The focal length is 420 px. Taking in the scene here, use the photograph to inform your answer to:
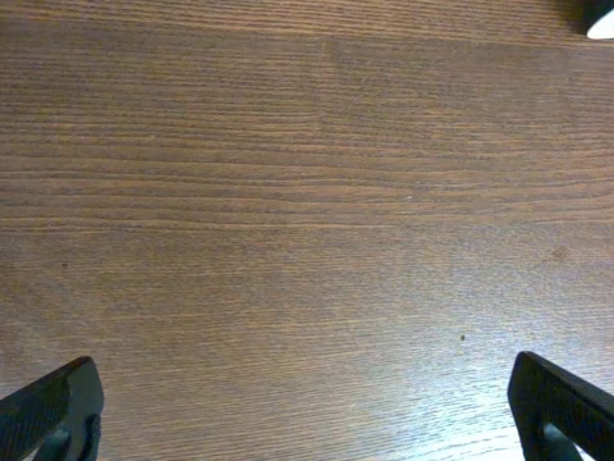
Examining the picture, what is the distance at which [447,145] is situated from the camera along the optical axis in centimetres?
24.0

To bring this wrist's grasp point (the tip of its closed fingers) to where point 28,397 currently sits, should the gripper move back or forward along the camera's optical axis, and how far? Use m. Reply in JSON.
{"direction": "back", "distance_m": 0.023}

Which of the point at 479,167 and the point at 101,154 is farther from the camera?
the point at 479,167

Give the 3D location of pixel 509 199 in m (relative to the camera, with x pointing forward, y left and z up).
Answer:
(0.248, -0.122, 0.019)

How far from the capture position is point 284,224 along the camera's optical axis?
0.741 feet

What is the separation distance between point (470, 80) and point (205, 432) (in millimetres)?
248

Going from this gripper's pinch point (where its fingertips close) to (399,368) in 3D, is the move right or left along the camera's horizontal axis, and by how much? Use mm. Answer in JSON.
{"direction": "right", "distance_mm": 55}

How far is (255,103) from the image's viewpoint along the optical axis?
0.721 ft

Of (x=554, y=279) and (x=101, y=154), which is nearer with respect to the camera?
(x=101, y=154)

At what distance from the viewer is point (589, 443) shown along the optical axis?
0.069m

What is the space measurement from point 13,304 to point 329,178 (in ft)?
0.567

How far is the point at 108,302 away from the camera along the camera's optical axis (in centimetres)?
21.3

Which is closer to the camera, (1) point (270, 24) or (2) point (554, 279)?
(1) point (270, 24)

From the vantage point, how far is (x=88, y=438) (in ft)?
0.296

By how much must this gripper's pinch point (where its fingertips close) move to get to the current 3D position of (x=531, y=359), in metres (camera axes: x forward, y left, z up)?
(-0.005, -0.050, 0.006)

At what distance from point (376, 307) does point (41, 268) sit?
17.7cm

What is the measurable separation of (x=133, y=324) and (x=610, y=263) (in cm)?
29.0

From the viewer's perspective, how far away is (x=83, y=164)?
0.207 metres

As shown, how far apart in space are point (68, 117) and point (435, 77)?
19.7 centimetres

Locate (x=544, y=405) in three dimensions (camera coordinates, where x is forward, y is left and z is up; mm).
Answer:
(82, -47, -35)

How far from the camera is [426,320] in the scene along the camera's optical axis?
0.798 feet

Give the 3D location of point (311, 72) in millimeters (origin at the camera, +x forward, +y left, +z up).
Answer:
(224, -2, 85)

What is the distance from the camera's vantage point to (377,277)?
9.32 inches

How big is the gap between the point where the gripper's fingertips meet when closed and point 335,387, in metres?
0.152

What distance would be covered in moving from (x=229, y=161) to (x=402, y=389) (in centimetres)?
16.4
